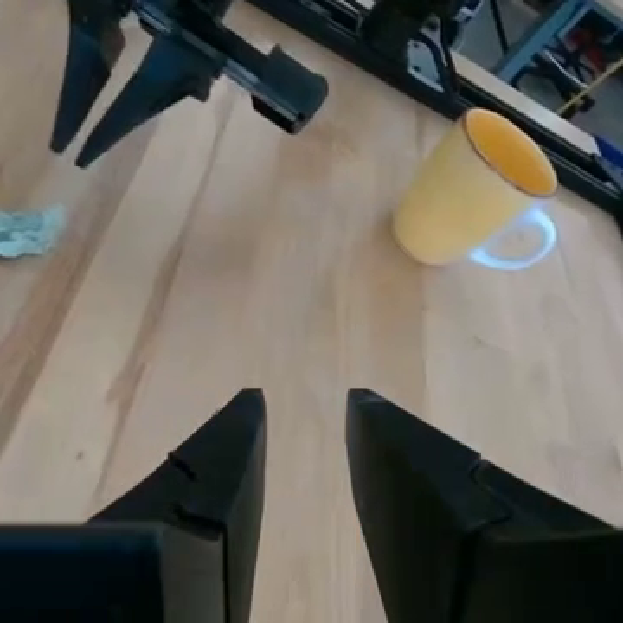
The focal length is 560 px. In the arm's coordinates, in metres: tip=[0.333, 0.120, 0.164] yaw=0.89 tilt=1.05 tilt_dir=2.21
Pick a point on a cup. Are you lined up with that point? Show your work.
Cup: at (481, 189)
Where the gripper would land if it went straight down: (114, 582)
Offset right in the picture ~ 0.200 m
Offset up in the picture ~ 0.249 m
Picture right, in the arm's axes = (cos(yaw), sin(yaw)) = (cos(0.89), sin(0.89)) = (0.629, 0.777)
Picture up, in the arm's axes = (-sin(yaw), cos(yaw)) = (-0.777, 0.629)
Move = offset right * picture right + offset up * picture up = 0.200 * (0.629, 0.777) + 0.249 * (-0.777, 0.629) = (-0.068, 0.312) m
New position = tip + move = (0.333, 0.120) + (-0.068, 0.312) = (0.265, 0.432) m
Length of the move = sqrt((-0.068)**2 + 0.312**2) = 0.319 m
Lined up (within 0.02 m)? 0.319 >= 0.02, so no
